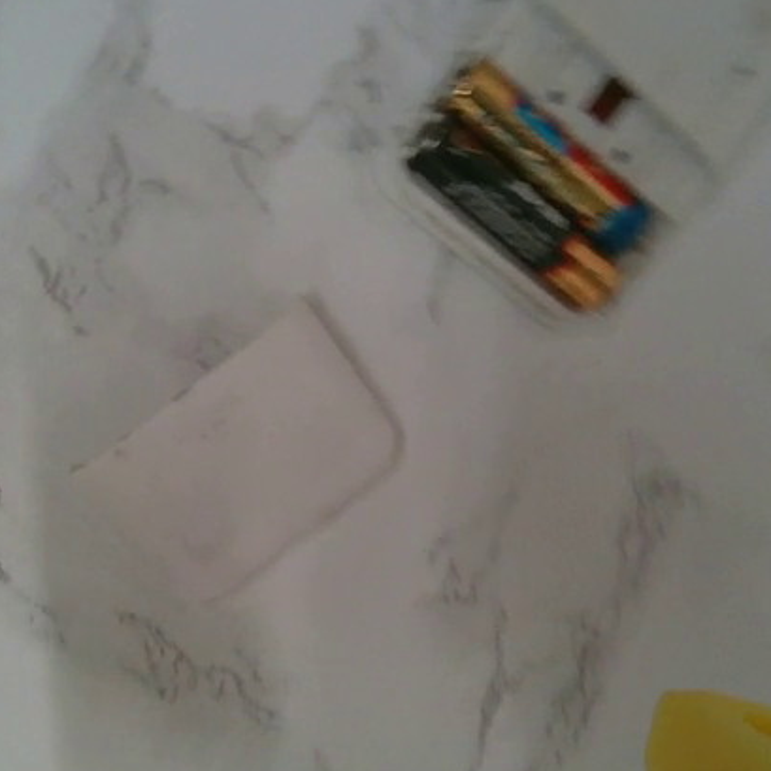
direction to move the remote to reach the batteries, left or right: left
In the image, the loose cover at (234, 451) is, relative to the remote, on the left.
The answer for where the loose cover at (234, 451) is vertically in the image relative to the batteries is down.
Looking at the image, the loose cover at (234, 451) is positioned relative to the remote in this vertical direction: down.
